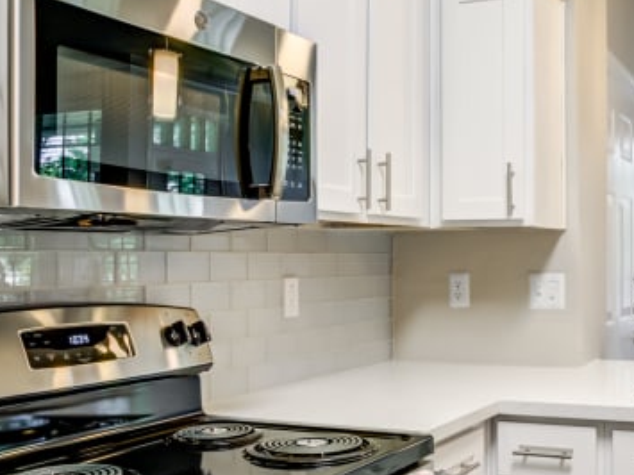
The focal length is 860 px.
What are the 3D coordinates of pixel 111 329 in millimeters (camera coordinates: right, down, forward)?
(-390, 184, 1778)

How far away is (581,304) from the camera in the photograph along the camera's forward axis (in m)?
2.61

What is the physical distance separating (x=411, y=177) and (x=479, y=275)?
0.52 m

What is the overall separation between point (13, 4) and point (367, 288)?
1.68m

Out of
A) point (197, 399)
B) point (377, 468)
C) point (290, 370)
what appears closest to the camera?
point (377, 468)

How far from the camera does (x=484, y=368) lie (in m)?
2.62

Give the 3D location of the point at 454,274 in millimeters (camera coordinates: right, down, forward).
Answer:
(459, 122, 2809)

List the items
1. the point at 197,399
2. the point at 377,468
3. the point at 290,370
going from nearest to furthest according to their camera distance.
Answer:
the point at 377,468 < the point at 197,399 < the point at 290,370

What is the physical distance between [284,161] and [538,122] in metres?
1.01

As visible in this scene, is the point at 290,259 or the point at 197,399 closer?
the point at 197,399

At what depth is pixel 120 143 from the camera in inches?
55.9

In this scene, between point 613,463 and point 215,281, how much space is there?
1.05 meters

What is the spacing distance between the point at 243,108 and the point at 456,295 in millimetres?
1350

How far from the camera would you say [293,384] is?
2.37 m

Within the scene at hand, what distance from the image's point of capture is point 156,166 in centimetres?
147

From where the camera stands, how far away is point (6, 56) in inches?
49.4

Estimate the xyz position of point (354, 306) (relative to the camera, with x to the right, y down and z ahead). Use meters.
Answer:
(0.12, 0.22, 2.69)

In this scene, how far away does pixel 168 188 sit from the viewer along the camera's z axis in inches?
58.7

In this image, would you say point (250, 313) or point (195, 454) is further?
point (250, 313)

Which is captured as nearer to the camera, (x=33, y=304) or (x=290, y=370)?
(x=33, y=304)

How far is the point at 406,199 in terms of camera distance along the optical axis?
238cm

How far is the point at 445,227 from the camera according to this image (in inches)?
98.7

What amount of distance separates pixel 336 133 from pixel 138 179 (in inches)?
29.5
